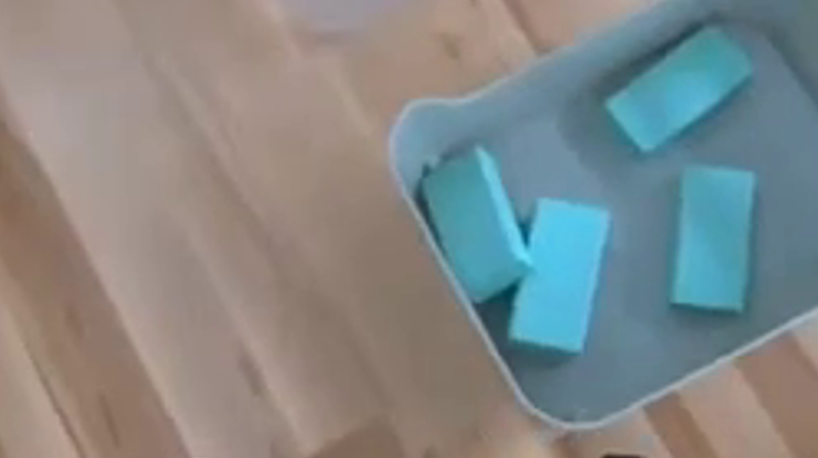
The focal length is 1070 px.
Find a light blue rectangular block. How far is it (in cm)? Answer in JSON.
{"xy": [717, 189], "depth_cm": 45.1}
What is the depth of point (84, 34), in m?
0.509
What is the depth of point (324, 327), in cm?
47.2
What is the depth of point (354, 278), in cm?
47.5
